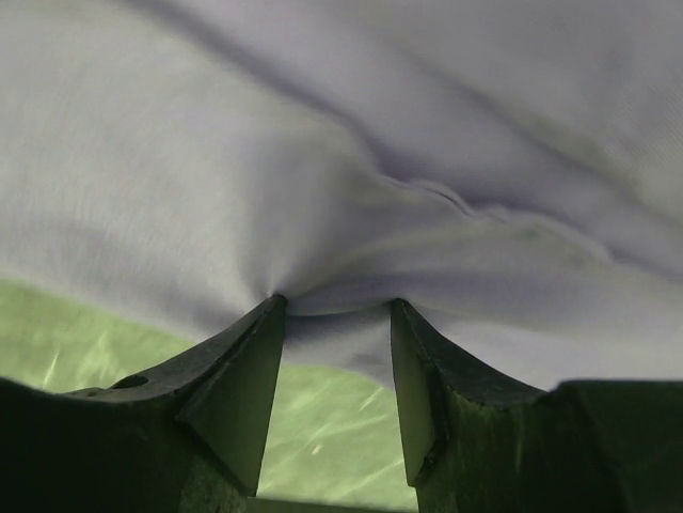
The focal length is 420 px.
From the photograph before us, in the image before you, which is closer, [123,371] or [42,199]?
[42,199]

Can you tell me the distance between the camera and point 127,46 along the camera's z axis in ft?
0.365

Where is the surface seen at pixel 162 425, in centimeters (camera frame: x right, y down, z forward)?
(-2.5, 2.3, 5.6)

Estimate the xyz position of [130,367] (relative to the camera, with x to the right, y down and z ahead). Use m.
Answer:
(-0.095, 0.049, 0.181)

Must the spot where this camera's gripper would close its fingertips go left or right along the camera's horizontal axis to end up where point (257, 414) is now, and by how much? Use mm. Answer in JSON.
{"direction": "left", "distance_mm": 19}

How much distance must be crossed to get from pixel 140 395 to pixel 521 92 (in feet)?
0.388

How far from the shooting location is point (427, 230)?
13.6 cm

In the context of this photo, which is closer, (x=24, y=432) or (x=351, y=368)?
(x=24, y=432)

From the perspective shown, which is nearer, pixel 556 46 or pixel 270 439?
pixel 556 46

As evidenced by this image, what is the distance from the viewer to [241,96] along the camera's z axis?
11.8 cm

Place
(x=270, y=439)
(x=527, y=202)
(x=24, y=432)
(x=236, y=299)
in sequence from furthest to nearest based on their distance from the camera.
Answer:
(x=270, y=439) > (x=236, y=299) > (x=527, y=202) > (x=24, y=432)

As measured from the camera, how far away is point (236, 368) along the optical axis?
9.0 centimetres

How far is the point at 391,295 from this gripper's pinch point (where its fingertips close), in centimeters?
2.0

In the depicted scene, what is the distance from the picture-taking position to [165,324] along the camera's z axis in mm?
164

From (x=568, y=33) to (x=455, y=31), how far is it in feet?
0.096

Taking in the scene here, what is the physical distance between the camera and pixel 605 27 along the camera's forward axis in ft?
0.343

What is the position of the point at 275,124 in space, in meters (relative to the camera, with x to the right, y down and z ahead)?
(-0.021, -0.037, 0.121)

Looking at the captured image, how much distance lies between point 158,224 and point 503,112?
11.6 cm

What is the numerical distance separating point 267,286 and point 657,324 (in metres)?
0.142

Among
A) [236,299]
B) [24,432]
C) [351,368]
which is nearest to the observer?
[24,432]

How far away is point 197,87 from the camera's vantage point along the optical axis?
0.385 ft

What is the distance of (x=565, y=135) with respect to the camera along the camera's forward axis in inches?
4.77

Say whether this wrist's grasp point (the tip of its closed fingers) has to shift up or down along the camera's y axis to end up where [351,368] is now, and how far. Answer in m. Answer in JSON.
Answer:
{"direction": "down", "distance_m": 0.029}

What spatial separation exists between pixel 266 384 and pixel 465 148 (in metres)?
0.092

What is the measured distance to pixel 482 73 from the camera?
0.117m

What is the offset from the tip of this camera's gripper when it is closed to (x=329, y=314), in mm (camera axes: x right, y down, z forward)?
(-3, 4, 8)

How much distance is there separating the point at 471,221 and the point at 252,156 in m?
0.071
